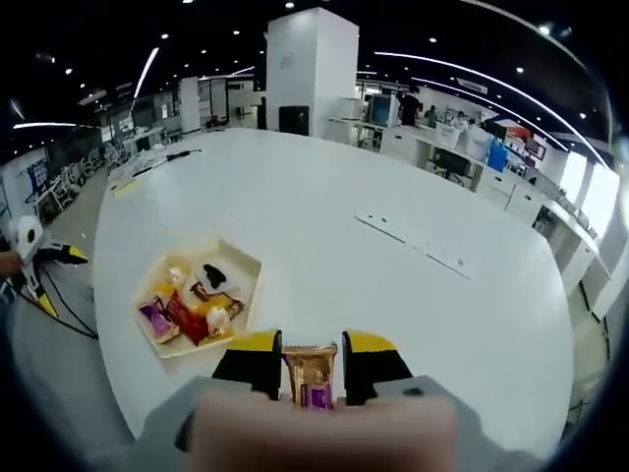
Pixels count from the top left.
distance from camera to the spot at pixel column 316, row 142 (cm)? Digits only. 105.8
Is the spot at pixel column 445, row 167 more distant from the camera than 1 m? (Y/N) Y.
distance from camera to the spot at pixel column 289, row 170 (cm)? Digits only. 68.0
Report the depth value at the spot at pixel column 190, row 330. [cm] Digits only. 21.0
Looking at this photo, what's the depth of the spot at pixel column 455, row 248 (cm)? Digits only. 39.2
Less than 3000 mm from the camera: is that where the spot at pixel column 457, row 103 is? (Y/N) N.
